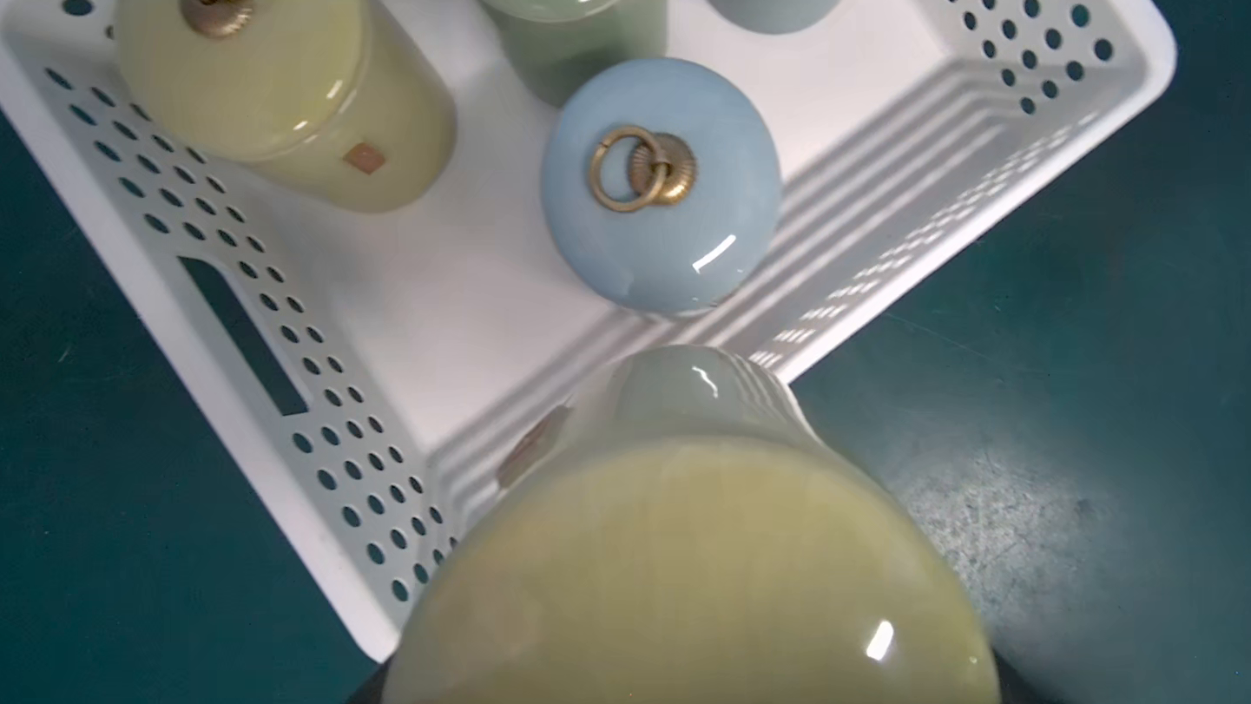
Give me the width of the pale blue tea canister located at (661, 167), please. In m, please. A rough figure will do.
0.08m.
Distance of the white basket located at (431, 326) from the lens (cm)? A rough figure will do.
27cm.
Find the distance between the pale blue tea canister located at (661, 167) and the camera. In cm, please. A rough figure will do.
18cm.
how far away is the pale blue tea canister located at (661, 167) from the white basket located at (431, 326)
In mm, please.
153mm.
